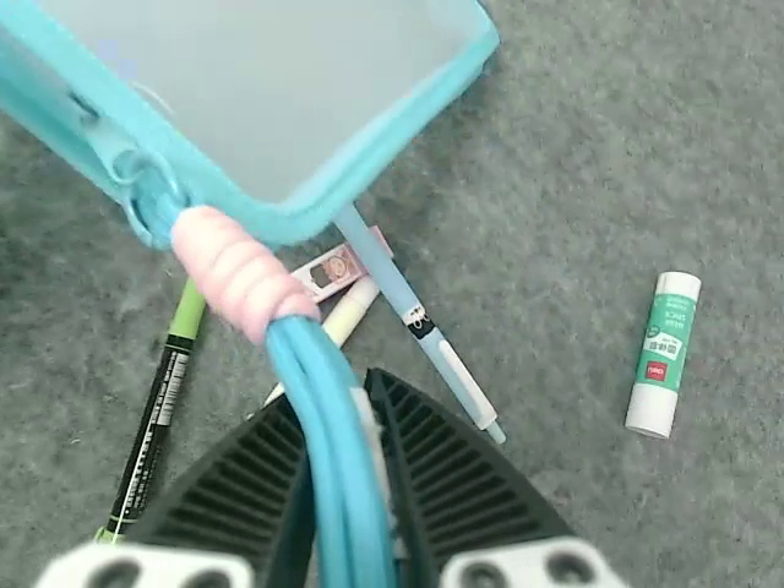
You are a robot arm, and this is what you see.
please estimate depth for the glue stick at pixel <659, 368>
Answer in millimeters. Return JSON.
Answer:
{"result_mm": 264}
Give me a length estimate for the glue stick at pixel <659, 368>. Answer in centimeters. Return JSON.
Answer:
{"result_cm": 8}
